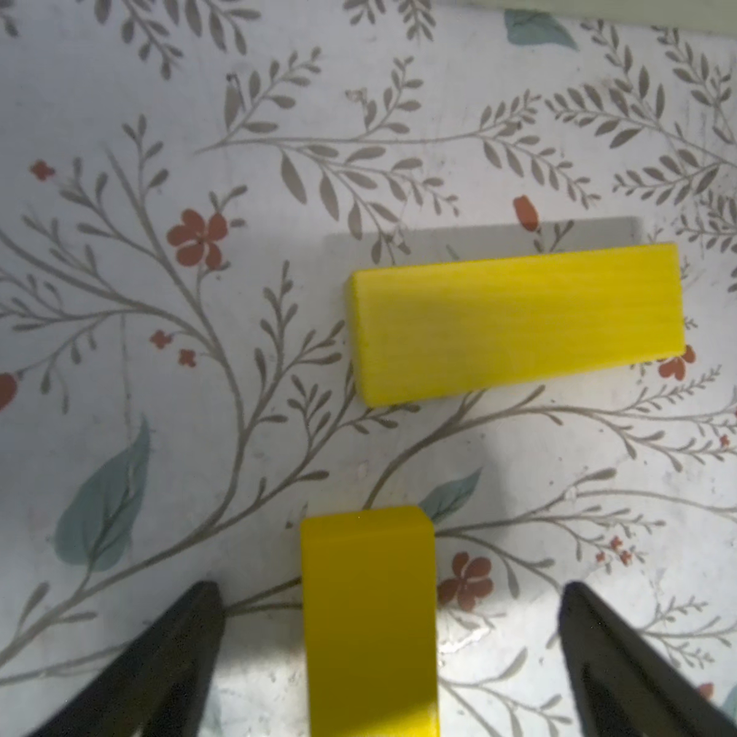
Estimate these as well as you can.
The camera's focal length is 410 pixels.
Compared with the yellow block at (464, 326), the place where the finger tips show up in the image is lower.
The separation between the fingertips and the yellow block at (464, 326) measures 6.2 centimetres.
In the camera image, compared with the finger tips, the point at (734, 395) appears higher.
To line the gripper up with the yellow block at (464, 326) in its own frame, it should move 1.8 centimetres right and 5.3 centimetres up.
